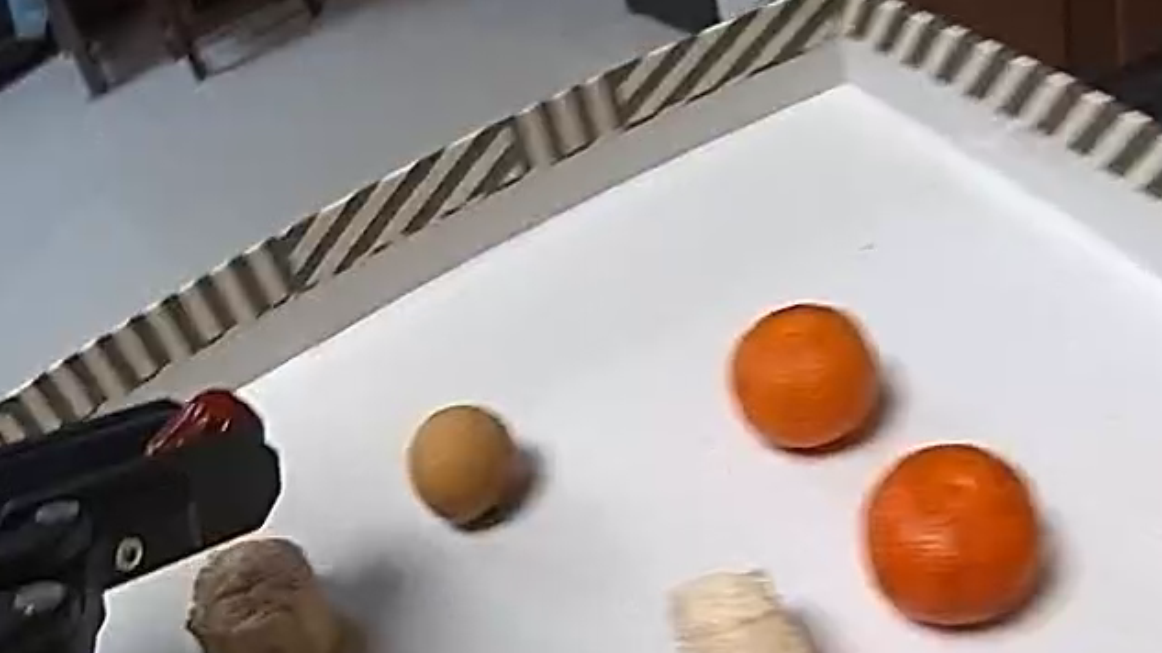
**is a 1 centimetre opening between the fingers wide enough for the tan round fruit at (461, 463)? Format: JSON**
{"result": false}

**hey, in this photo is the tan round fruit at (461, 463) on the left or right side of the red date? Format: JSON**
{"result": "right"}

